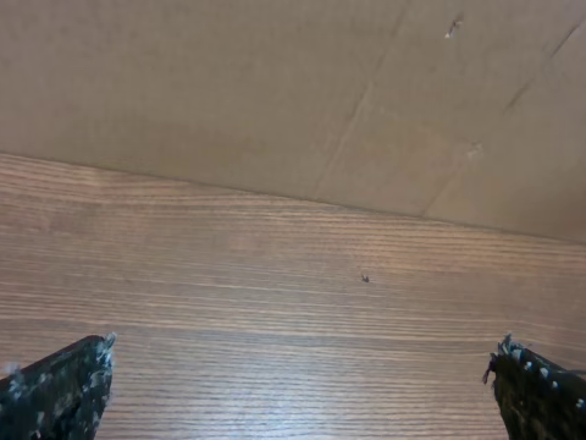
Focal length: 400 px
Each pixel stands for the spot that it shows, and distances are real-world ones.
Report the point-to-point distance between the spot at 470,342 and the spot at 220,132.
Taking depth into account, the spot at 470,342 and the spot at 220,132 are 33.8 cm apart.

Please compare the spot at 470,342 and the spot at 517,197 and say which is nearer to the camera.
Between the spot at 470,342 and the spot at 517,197, the one that comes first in depth is the spot at 470,342.

From where the camera stands, is the spot at 548,21 or the spot at 160,231 closer?
Between the spot at 548,21 and the spot at 160,231, the one that comes first in depth is the spot at 548,21.

